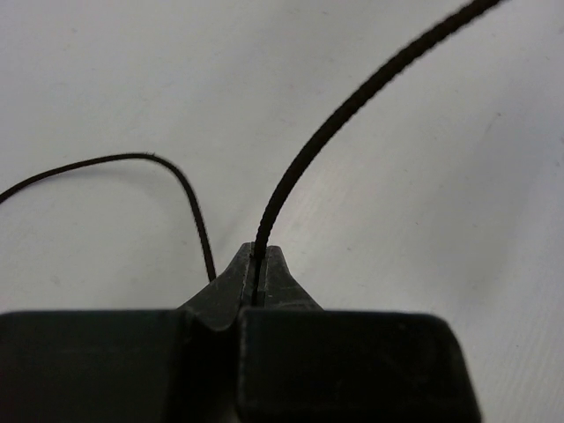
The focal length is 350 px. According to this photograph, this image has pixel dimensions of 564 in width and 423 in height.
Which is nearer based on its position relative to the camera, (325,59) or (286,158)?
(286,158)

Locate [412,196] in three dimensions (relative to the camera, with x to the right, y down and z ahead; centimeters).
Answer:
(9.7, -1.3, 24.3)

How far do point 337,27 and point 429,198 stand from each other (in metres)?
0.163

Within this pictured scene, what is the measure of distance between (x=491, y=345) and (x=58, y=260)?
0.955ft

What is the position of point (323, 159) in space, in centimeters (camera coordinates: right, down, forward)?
(3.6, -4.1, 25.4)

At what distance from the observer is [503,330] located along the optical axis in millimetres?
216

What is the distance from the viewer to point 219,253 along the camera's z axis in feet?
0.775

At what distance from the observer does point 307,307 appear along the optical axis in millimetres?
81

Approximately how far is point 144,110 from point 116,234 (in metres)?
0.101

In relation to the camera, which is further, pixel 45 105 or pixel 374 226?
pixel 45 105

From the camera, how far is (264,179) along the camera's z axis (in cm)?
25.1

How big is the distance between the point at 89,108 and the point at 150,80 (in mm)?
53

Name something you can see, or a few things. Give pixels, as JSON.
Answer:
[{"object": "thin black cable", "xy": [266, 221]}]

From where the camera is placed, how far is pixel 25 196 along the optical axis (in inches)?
9.97

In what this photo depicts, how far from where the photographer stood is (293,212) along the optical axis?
243 millimetres

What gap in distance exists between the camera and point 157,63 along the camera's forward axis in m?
0.284

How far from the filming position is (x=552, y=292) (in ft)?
0.726

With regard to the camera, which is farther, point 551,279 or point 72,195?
point 72,195
